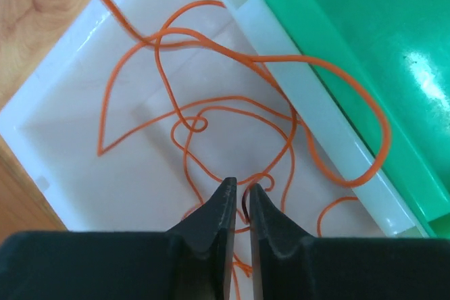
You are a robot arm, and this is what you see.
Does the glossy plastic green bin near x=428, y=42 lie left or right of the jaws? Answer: Right
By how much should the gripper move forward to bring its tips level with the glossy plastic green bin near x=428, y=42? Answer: Approx. 48mm
